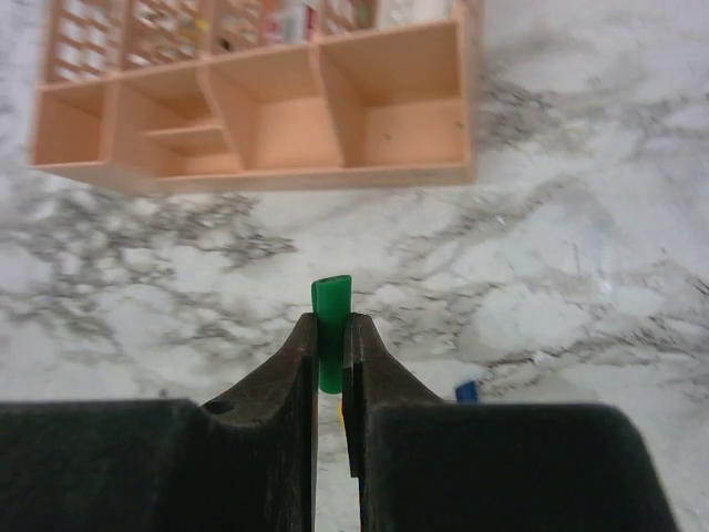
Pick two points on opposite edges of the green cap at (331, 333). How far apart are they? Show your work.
Actual size ≈ 3.8 cm
Edge pixels: (331, 277), (331, 394)
Size in pixels = 394 − 277 = 117 px
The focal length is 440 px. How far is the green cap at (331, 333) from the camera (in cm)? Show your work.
Depth = focal length × actual size / size in pixels = 440 × 3.8 / 117 = 14.3 cm
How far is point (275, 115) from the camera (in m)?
0.33
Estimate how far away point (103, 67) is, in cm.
38.5
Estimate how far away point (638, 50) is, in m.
0.27
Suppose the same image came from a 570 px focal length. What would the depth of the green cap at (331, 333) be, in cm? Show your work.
Depth = focal length × actual size / size in pixels = 570 × 3.8 / 117 = 18.5 cm
